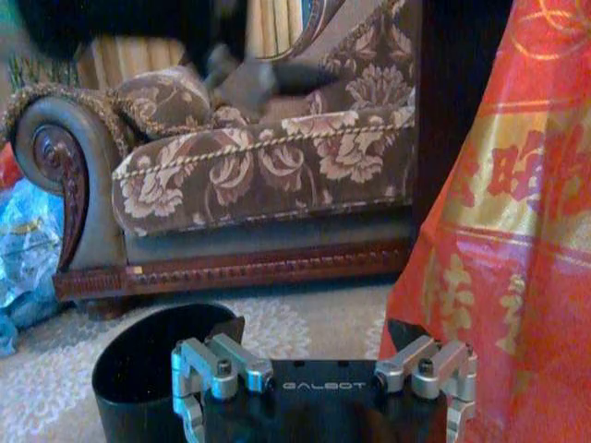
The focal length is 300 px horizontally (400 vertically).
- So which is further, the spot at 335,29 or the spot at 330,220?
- the spot at 335,29
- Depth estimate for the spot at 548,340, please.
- approx. 0.183 m
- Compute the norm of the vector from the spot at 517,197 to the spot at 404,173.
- approx. 0.679 m
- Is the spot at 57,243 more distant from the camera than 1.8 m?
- no
